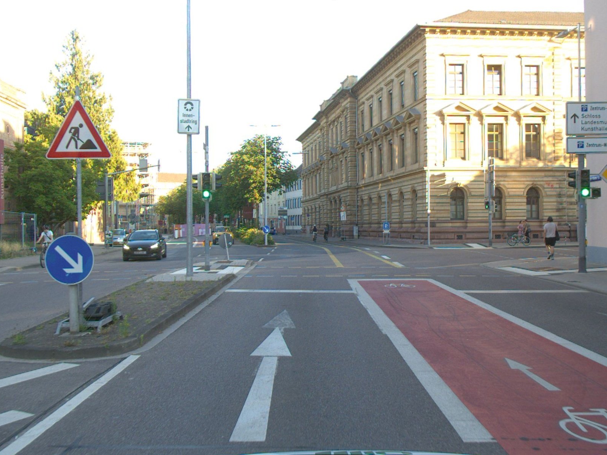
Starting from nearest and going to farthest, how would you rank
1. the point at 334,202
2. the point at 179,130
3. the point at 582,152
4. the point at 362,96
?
the point at 179,130 → the point at 582,152 → the point at 362,96 → the point at 334,202

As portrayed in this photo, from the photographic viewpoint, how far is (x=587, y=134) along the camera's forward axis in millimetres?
18690

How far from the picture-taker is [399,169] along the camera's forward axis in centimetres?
5462

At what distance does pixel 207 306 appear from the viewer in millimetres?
11487

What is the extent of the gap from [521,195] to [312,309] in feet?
134

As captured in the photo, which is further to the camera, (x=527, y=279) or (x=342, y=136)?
(x=342, y=136)

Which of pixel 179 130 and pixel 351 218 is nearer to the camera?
pixel 179 130

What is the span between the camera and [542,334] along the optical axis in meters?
8.75

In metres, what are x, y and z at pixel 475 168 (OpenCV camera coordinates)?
(13.62, -4.47, 47.78)

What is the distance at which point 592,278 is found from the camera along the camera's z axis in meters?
16.7

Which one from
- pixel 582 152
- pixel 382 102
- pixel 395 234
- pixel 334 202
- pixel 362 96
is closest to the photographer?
pixel 582 152

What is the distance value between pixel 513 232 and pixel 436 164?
7871mm

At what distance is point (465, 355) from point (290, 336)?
98.7 inches

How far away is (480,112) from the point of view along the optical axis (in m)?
48.0

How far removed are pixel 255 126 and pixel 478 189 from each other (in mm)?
18122

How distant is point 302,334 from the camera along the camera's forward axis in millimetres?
8673

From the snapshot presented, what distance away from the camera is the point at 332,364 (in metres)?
6.80

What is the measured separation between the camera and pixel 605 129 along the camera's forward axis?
61.2 ft

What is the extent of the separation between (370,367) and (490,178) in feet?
134

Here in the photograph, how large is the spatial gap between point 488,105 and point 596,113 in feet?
100

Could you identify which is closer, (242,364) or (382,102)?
(242,364)

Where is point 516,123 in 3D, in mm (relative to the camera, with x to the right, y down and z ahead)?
(17099, -7952, 48366)

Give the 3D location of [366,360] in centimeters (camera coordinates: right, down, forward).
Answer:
(74, 147, 712)
